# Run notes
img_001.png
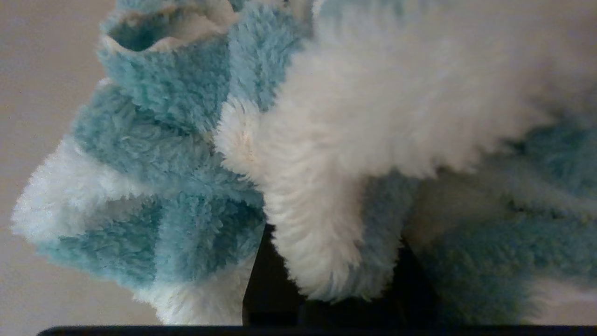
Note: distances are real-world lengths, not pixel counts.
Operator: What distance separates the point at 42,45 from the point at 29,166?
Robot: The distance is about 6.6 centimeters.
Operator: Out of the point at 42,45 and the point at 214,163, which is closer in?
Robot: Closer: the point at 214,163
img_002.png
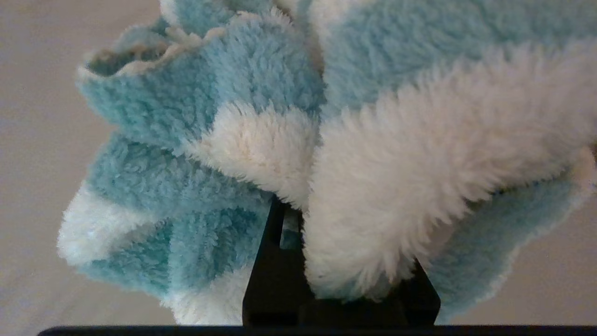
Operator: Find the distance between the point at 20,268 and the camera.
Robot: 15.3 centimeters, roughly.
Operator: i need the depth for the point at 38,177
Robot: 17.0 centimeters.
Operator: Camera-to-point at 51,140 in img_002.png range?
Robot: Somewhere near 17.8 centimeters.
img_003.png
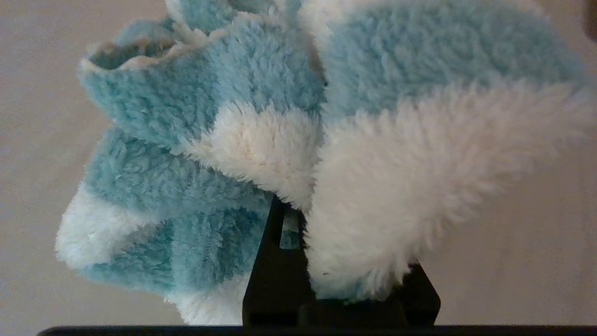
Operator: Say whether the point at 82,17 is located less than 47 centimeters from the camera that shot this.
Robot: yes
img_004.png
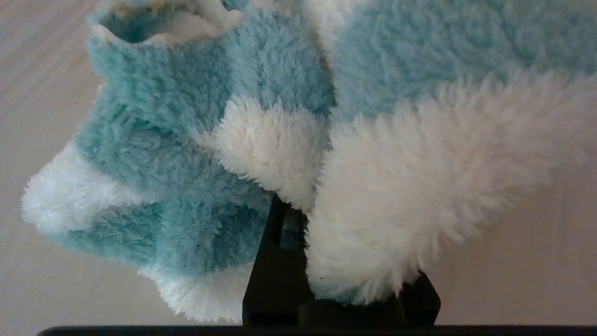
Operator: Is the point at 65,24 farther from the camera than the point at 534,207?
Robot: yes
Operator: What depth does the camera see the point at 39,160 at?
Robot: Its depth is about 15.6 centimeters.
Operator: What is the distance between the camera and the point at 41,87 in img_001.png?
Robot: It's 15.1 centimeters away.
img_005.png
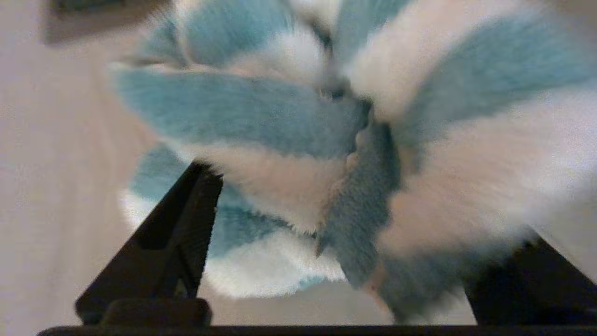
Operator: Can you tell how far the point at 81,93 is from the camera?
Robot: It's about 26.7 centimeters away.
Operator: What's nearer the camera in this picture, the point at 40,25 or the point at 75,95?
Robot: Closer: the point at 75,95
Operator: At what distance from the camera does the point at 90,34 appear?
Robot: Depth: 30.9 centimeters.
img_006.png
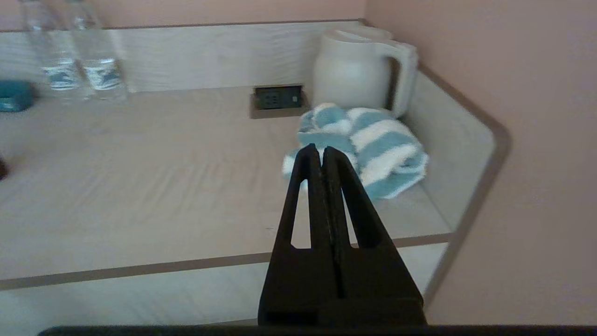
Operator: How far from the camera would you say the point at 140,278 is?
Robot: About 39.0 centimeters from the camera.
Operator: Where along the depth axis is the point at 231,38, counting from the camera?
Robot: The depth is 73.0 centimeters.
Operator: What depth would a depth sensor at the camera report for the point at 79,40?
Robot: Estimated at 66.2 centimeters.
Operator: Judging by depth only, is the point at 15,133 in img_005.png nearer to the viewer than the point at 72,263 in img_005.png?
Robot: no
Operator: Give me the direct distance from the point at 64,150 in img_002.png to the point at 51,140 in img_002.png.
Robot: Estimated: 1.1 centimeters.
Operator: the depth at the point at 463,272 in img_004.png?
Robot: 15.0 centimeters, roughly.
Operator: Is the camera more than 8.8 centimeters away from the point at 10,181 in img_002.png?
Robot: yes
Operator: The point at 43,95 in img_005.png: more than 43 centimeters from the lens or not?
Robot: no
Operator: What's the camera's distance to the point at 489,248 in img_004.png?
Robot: It's about 15.4 centimeters away.
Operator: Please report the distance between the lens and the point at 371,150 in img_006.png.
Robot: It's about 41.4 centimeters away.
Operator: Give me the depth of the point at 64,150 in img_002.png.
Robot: It's roughly 17.6 centimeters from the lens.
